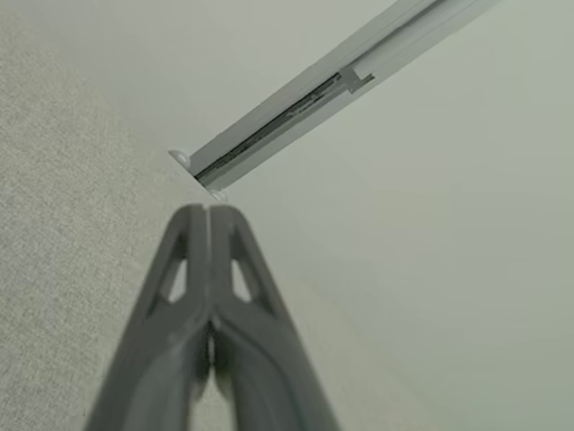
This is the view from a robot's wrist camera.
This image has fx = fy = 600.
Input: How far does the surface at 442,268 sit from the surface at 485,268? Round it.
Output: 0.07 metres.
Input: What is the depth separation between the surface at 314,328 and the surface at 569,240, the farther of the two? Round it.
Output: 0.42 metres.
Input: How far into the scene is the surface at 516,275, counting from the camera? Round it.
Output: 0.96 metres.
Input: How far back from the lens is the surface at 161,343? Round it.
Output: 0.07 metres.
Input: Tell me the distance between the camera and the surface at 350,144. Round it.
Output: 0.84 metres.
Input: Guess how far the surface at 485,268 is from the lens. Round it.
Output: 0.95 metres.
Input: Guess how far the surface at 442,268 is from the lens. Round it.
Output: 0.95 metres.
